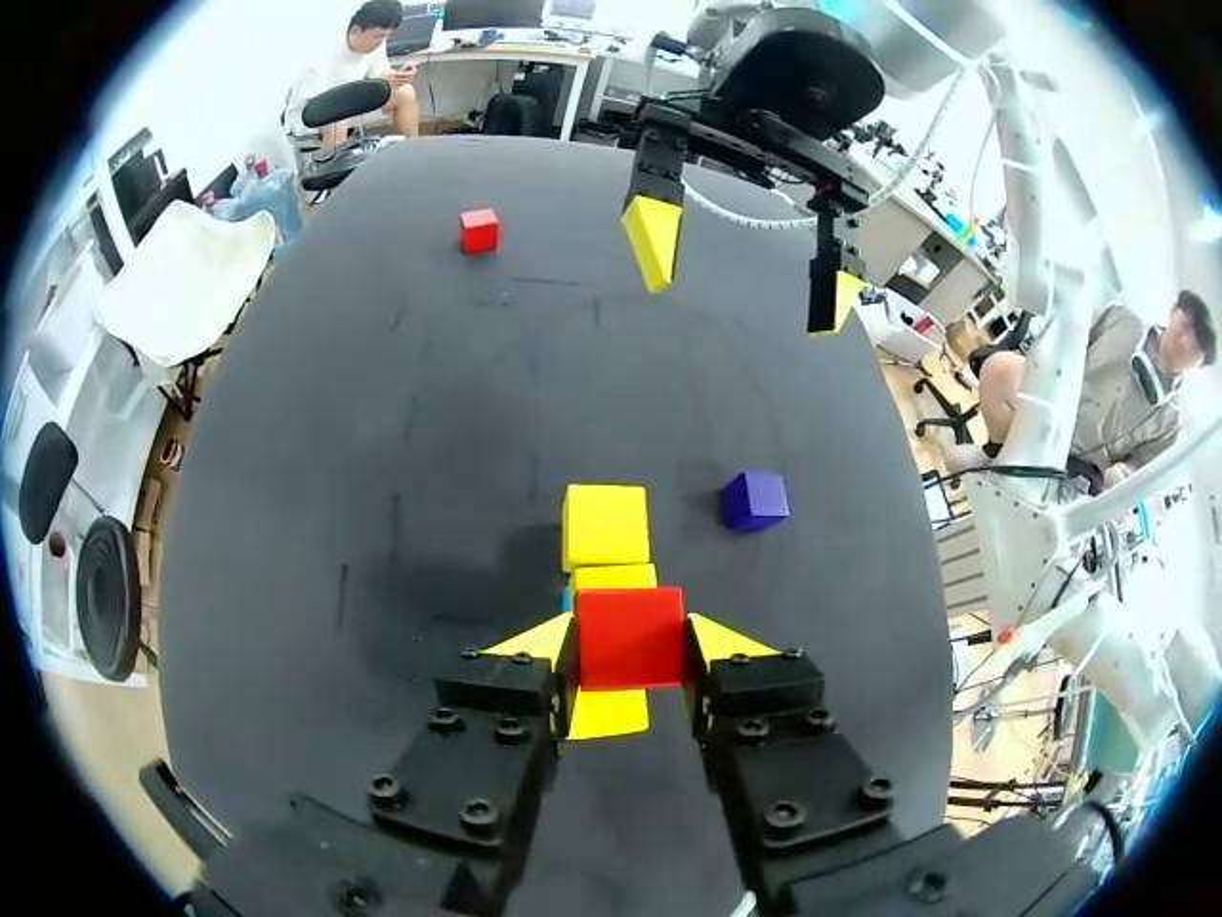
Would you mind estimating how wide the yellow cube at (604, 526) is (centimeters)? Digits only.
3.3

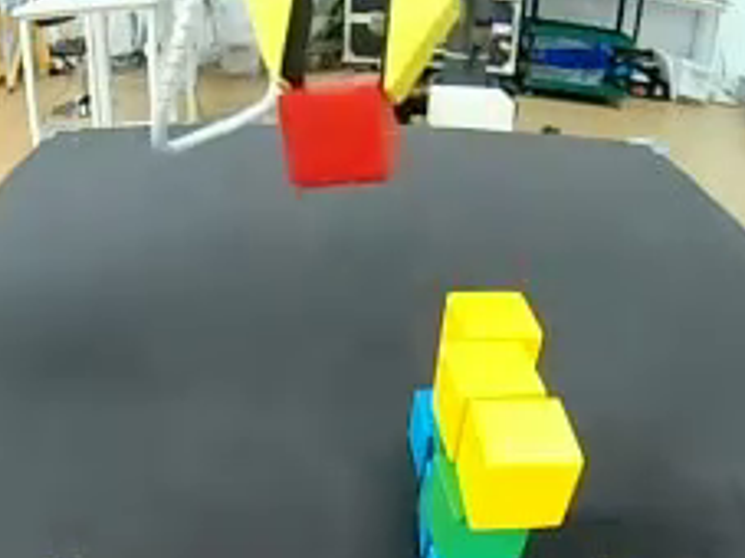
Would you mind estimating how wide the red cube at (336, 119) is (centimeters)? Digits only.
3.4

